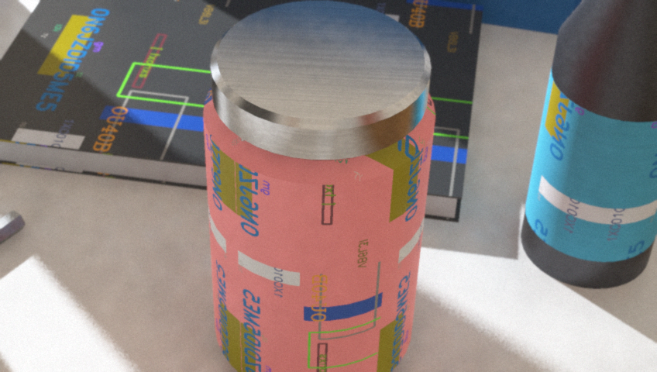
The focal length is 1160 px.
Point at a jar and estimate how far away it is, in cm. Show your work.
Pixel: (317, 187)
Endpoints: (207, 186), (427, 186)
Size in the image = 427 − 207 = 220 px
Physical size ≈ 7.0 cm
Distance = focal length × physical size ÷ size in the image = 1160 × 7.0 ÷ 220 = 36.9 cm
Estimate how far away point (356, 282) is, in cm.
36.5
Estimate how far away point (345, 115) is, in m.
0.33
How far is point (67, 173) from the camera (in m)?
0.49
